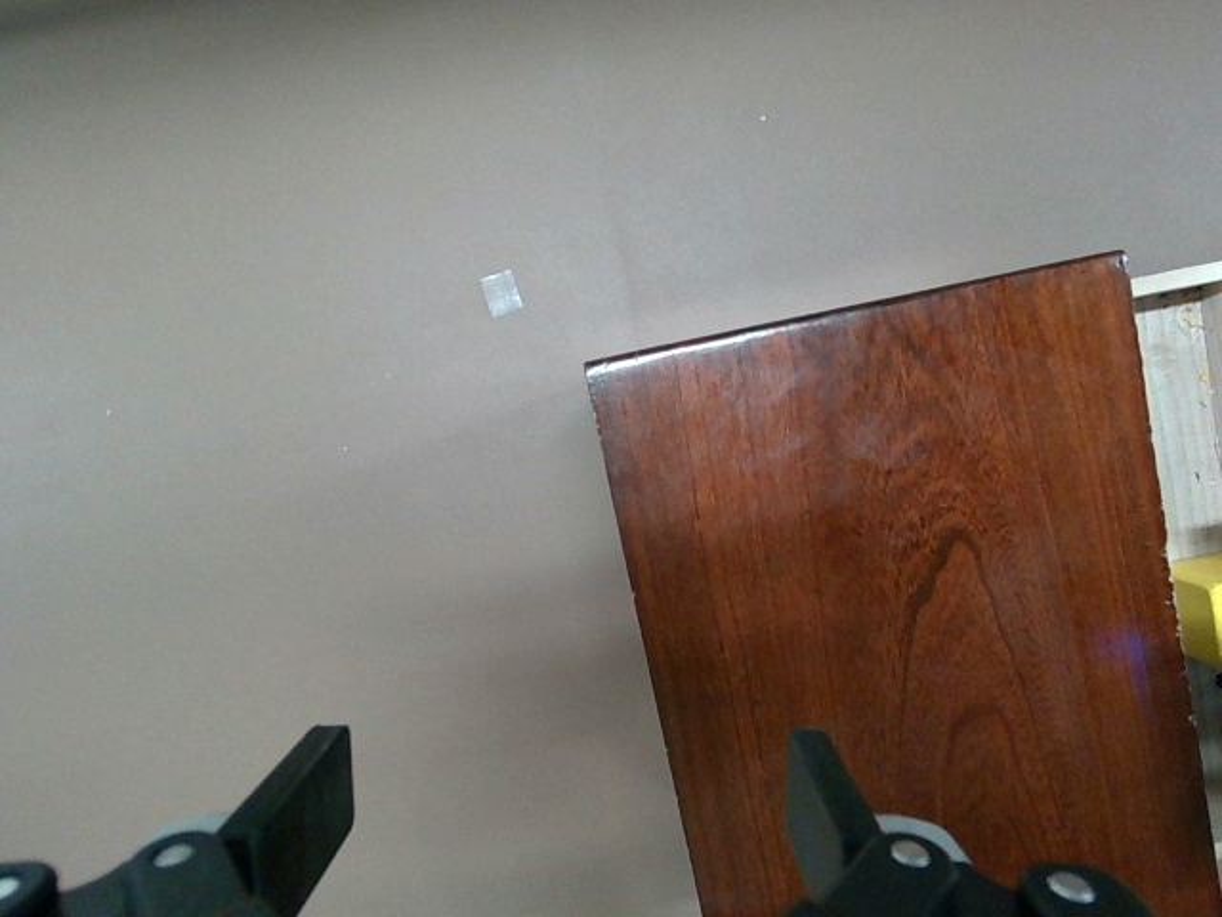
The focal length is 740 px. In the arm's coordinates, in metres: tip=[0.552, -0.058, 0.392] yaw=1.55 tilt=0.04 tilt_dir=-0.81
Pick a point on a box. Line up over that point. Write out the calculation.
Box: at (919, 593)
Spot straight below the gripper: (617, 489)
Gap right in the picture ≈ 0.150 m
Gap up in the picture ≈ -0.023 m
Picture right, in the arm's axes = (cos(yaw), sin(yaw)) = (cos(1.55), sin(1.55)) = (0.021, 1.000)
Picture up, in the arm's axes = (-sin(yaw), cos(yaw)) = (-1.000, 0.021)
Move = gap right × picture right + gap up × picture up = 0.150 × (0.021, 1.000) + (-0.023) × (-1.000, 0.021) = (0.026, 0.150) m
New position = tip + move = (0.552, -0.058) + (0.026, 0.150) = (0.578, 0.092) m
Length of the move = √(0.026² + 0.150²) = 0.152 m
Lined up to begin with (within 0.02 m)? 0.152 ≥ 0.02, so no
